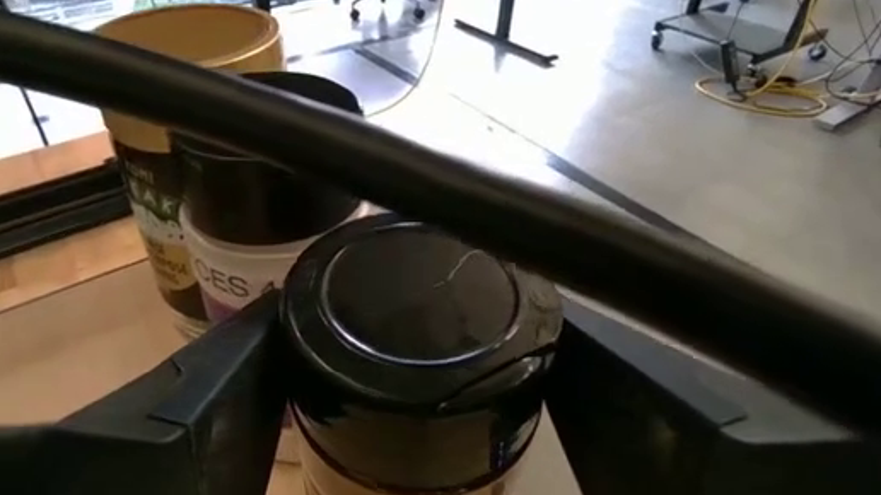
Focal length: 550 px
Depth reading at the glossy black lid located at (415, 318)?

3.4 inches

